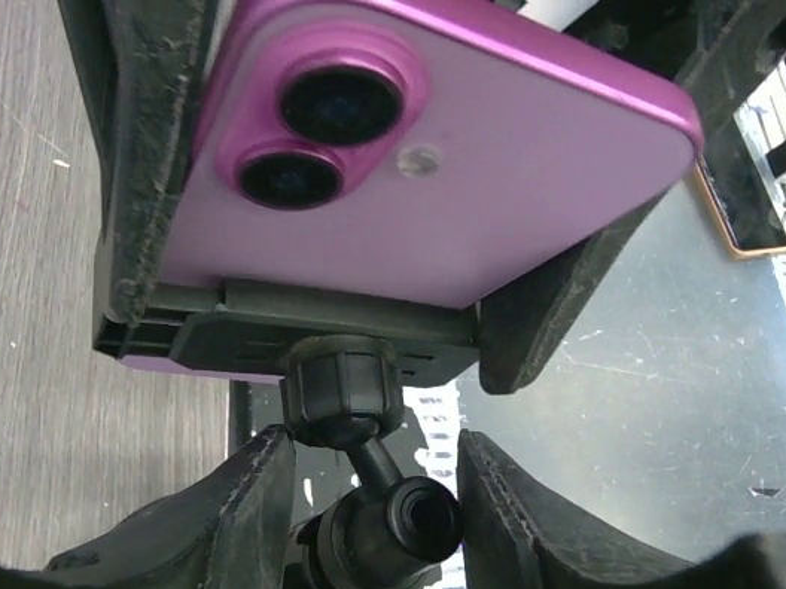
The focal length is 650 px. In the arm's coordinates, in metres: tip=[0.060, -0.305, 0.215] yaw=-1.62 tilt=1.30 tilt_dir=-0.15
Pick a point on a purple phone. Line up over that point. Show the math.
Purple phone: pixel (427, 140)
Where the gripper would land: (368, 438)
Error right in the picture ≈ -0.018 m (measured parallel to the ground, though from here the point appears right of the landing spot)
Error up in the picture ≈ 0.018 m
Picture right, in the arm's axes = (cos(yaw), sin(yaw)) = (cos(-1.62), sin(-1.62)) = (-0.049, -0.999)
Picture up, in the arm's axes = (-sin(yaw), cos(yaw)) = (0.999, -0.049)
Move = error right × picture right + error up × picture up = -0.018 × (-0.049, -0.999) + 0.018 × (0.999, -0.049) = (0.019, 0.017) m
Goal = tip + move = (0.060, -0.305) + (0.019, 0.017) = (0.079, -0.288) m
Distance to move = √(0.019² + 0.017²) = 0.025 m
Already lined up (within 0.02 m)? 0.025 ≥ 0.02, so no
